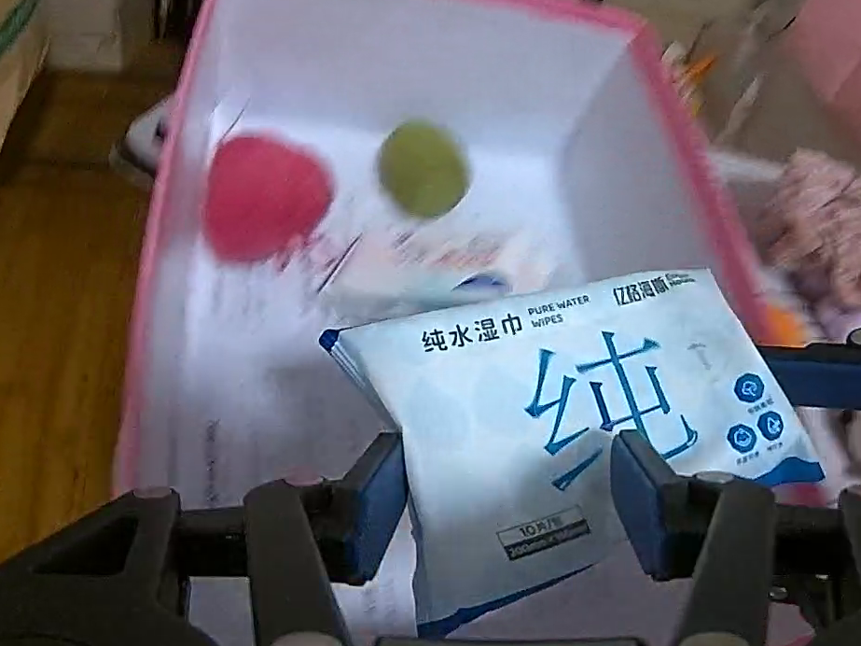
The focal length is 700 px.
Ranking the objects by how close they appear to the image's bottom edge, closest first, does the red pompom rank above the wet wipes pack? No.
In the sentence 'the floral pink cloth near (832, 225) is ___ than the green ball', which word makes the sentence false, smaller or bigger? Smaller.
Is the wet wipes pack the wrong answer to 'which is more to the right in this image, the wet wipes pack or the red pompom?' No.
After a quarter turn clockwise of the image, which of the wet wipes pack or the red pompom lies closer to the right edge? The red pompom.
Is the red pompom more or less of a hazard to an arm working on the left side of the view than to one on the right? More.
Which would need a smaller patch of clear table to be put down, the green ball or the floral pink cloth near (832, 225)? The green ball.
